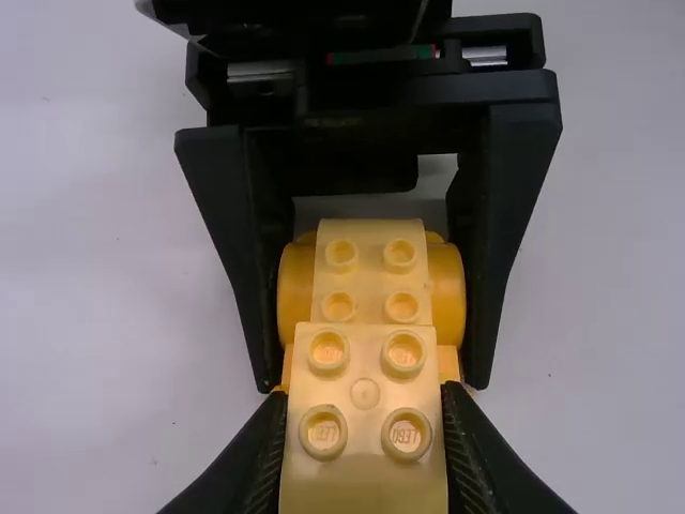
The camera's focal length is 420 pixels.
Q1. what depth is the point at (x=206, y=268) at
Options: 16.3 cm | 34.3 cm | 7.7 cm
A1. 16.3 cm

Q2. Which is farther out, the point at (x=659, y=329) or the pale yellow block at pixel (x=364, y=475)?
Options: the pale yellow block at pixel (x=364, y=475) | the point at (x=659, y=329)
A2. the point at (x=659, y=329)

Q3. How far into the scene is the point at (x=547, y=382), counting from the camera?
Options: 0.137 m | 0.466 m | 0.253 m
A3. 0.137 m

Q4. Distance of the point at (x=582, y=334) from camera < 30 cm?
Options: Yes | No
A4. Yes

